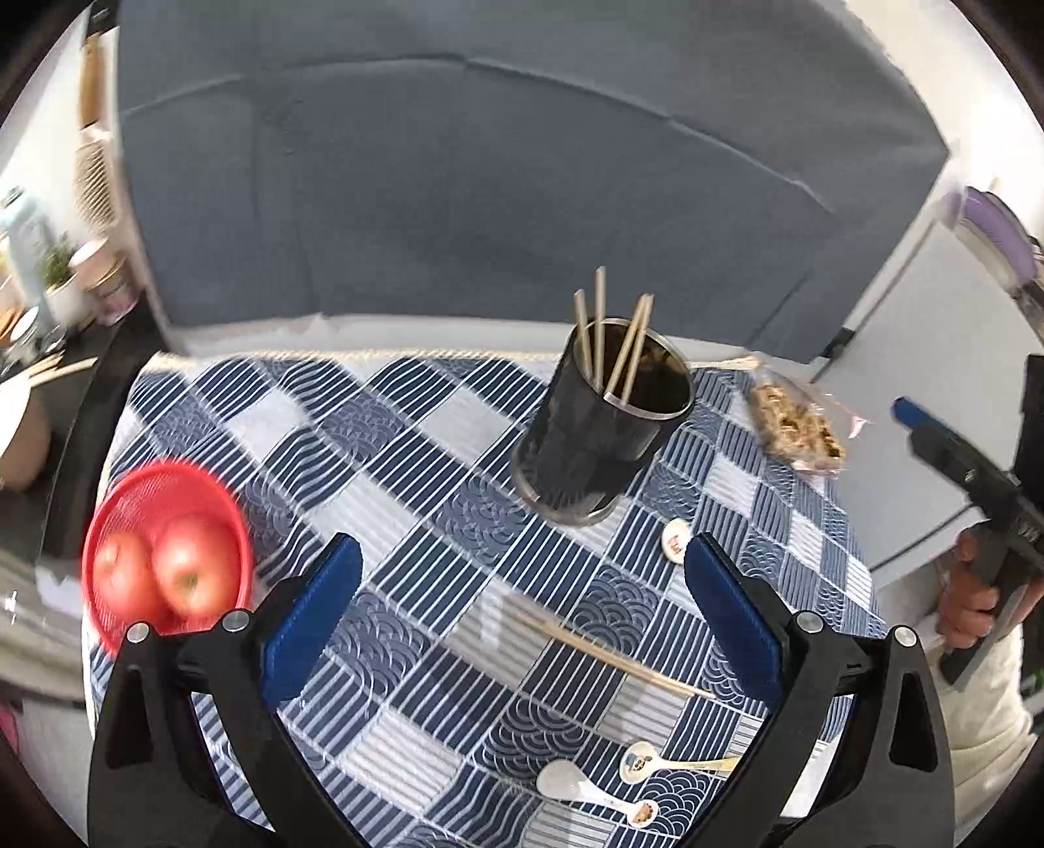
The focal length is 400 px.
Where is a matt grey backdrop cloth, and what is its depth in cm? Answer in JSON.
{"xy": [331, 157], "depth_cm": 28.7}
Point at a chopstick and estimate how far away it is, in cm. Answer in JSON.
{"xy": [549, 628], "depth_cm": 30.4}
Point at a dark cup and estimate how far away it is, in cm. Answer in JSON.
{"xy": [585, 445], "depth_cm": 28.7}
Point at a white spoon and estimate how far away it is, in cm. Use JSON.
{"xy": [639, 760], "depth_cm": 24.0}
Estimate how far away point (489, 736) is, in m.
0.240
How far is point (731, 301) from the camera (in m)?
0.536
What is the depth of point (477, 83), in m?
0.258
